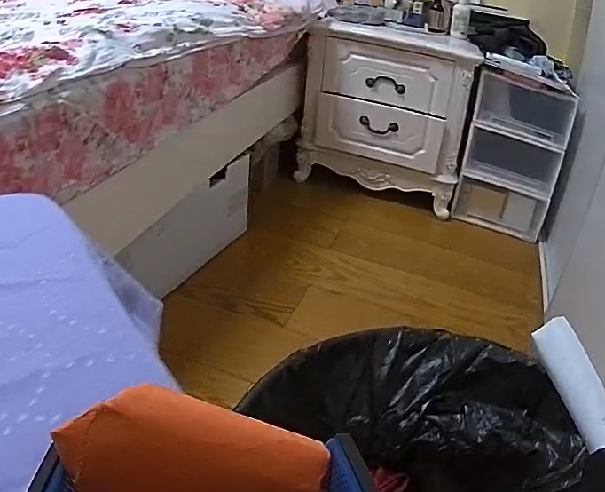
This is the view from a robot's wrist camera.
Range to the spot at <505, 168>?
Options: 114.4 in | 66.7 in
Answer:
66.7 in
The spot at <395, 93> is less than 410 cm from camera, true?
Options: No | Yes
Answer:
Yes
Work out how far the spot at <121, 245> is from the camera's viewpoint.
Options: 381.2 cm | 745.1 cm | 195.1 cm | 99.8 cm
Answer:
99.8 cm
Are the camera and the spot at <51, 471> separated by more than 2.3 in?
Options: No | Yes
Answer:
Yes
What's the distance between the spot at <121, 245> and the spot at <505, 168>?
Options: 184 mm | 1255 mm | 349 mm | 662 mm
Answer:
1255 mm
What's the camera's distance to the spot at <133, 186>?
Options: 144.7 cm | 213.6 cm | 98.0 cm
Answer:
98.0 cm
